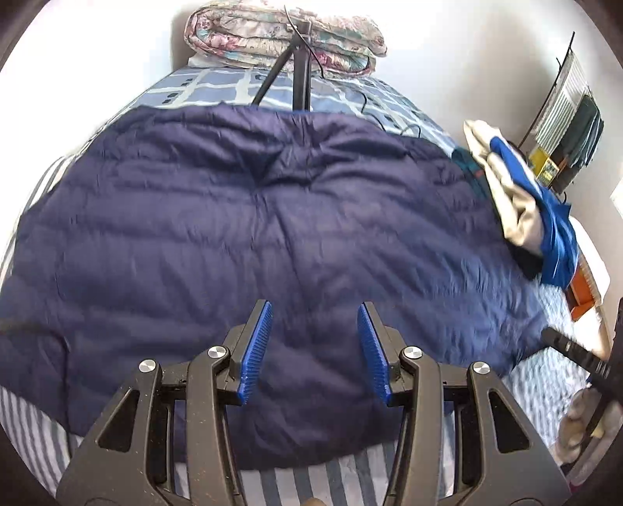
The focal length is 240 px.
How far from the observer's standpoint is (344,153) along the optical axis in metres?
0.251

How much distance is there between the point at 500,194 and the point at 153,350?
0.442 meters

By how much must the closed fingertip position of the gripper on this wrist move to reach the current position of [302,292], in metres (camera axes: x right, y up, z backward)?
(-0.007, 0.003, -0.034)

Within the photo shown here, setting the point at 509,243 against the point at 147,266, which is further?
the point at 509,243

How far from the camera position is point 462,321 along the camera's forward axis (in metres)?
0.175

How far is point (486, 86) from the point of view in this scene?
117.2 cm

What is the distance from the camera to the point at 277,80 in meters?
0.604

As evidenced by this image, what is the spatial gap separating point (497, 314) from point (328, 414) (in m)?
0.196

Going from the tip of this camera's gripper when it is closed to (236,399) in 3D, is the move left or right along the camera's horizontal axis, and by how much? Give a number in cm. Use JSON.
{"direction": "left", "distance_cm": 2.4}

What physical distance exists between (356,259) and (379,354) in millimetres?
117

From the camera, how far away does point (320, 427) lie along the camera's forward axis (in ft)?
0.388

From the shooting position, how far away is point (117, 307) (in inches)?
4.50

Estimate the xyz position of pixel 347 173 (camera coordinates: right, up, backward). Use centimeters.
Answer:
(3.4, 7.4, -23.2)

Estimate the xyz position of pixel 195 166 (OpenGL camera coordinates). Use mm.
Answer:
(-126, 86, -225)

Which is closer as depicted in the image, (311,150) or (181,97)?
(311,150)

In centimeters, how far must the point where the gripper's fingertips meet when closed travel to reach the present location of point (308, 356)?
3.5

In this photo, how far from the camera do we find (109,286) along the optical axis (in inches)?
4.71

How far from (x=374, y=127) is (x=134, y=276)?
0.307 meters

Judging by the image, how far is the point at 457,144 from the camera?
2.167 feet

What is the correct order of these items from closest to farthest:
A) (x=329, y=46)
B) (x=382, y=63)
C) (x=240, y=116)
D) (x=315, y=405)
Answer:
(x=315, y=405) < (x=240, y=116) < (x=329, y=46) < (x=382, y=63)

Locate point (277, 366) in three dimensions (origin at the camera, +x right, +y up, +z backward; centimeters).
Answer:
(-2.1, -7.2, -13.0)

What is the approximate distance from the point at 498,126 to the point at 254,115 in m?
2.294

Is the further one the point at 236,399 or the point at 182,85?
the point at 182,85

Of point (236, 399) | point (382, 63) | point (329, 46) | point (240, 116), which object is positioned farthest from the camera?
point (382, 63)

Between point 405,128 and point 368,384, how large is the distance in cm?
65.3

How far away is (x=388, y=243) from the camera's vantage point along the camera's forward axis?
206 mm

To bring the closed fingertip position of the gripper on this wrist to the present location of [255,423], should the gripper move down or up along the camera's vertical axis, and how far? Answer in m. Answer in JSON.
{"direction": "down", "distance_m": 0.070}
